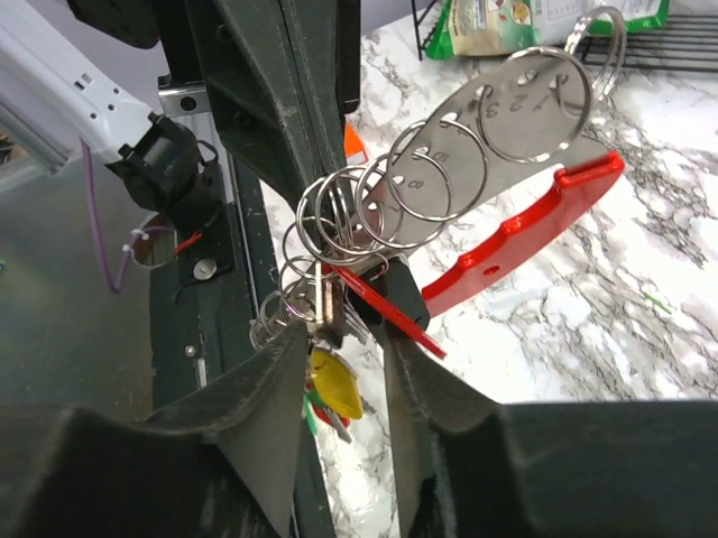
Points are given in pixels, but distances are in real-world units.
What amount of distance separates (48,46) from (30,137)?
40.4cm

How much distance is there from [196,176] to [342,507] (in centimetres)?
38.7

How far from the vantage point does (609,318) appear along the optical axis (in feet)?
1.258

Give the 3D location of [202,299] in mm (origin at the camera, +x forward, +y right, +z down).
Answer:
(510, -185, 33)

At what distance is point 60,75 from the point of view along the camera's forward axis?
0.384 metres

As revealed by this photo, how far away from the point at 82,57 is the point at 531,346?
1.580ft

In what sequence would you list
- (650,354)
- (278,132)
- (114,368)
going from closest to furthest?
(278,132) < (650,354) < (114,368)

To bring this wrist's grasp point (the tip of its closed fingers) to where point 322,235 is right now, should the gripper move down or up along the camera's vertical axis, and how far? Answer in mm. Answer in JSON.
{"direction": "up", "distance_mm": 29}

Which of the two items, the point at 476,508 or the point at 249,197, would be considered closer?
the point at 476,508

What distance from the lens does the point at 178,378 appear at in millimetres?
463

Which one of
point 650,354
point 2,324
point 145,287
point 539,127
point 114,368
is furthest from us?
point 2,324

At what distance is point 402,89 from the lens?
60.6cm

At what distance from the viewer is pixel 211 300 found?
0.506m

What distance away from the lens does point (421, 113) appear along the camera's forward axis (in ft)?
1.877

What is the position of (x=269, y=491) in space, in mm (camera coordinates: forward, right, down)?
(85, -18, 43)

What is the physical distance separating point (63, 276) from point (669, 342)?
27.71 inches

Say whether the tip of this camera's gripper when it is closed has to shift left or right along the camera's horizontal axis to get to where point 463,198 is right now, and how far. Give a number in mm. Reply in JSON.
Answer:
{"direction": "right", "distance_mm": 31}

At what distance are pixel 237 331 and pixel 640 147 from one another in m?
0.473

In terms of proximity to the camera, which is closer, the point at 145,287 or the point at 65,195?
the point at 145,287

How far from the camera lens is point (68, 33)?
0.617m

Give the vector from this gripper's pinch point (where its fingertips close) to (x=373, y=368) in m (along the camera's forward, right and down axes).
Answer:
(0.268, 0.017, 0.072)

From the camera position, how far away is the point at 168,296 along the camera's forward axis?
0.525 m

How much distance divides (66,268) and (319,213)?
2.047ft

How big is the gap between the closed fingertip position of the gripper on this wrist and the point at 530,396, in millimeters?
278

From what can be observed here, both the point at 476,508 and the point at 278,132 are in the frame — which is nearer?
the point at 476,508

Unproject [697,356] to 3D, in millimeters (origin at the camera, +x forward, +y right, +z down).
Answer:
(351, 270, 69)

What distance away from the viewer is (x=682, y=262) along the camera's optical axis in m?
0.391
